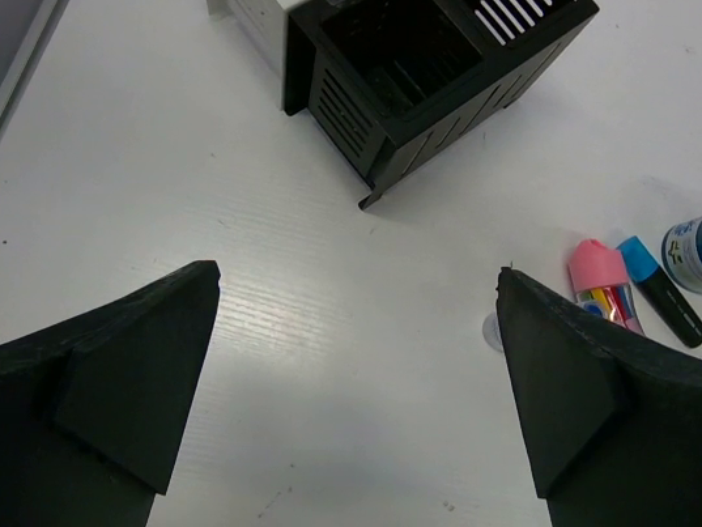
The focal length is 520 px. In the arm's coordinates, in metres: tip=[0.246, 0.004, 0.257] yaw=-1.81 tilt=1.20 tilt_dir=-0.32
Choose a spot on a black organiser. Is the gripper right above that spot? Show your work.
Black organiser: at (441, 58)
Spot straight below the gripper: (300, 340)
Error right in the image ~ 0.082 m
Error up in the image ~ 0.188 m
Image right, in the arm's axes = (cos(yaw), sin(yaw)) = (cos(-1.81), sin(-1.81)) = (-0.237, -0.972)
Image up, in the arm's axes = (-sin(yaw), cos(yaw)) = (0.972, -0.237)
Move = error right * image right + error up * image up = 0.082 * (-0.237, -0.972) + 0.188 * (0.972, -0.237) = (0.163, -0.124) m
Goal = tip + move = (0.246, 0.004) + (0.163, -0.124) = (0.409, -0.120) m
Distance to move = sqrt(0.163**2 + (-0.124)**2) = 0.205 m
Lined up (within 0.02 m)? 0.205 >= 0.02, so no
